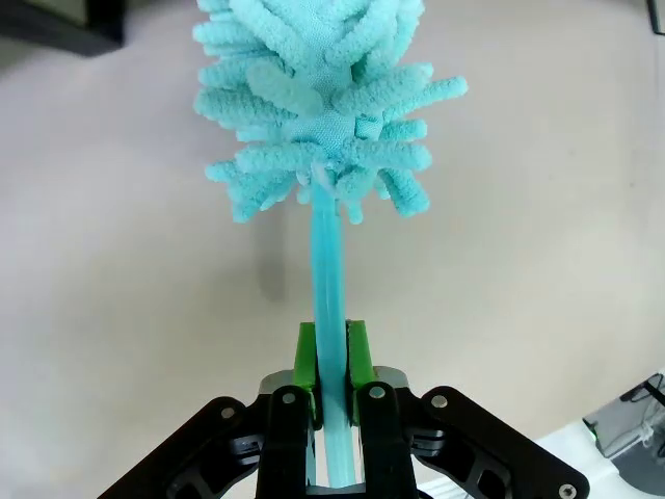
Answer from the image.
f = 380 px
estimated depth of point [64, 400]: 222 millimeters.
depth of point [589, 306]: 269 millimeters.
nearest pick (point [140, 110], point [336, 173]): Point [336, 173].
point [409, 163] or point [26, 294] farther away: Point [26, 294].
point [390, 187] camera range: 121 millimeters.
